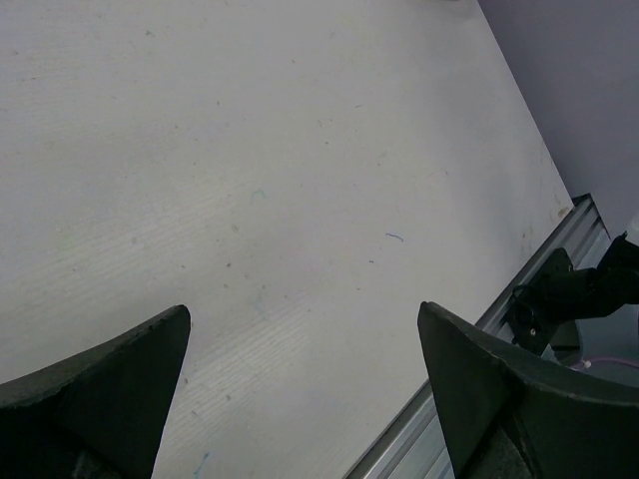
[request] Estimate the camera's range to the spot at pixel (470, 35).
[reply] about 59.8 cm
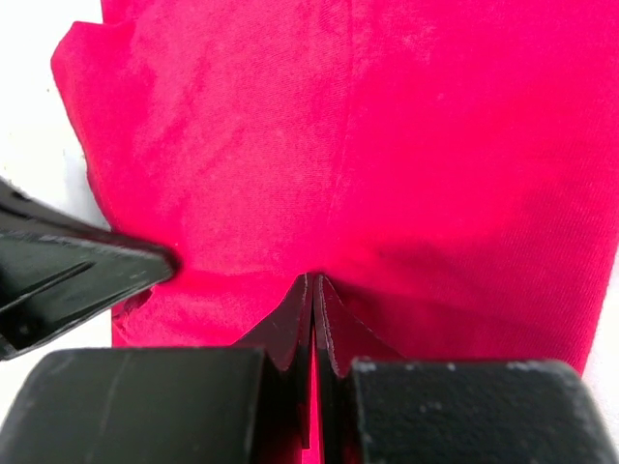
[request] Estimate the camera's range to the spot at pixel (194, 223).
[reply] about 18.1 cm
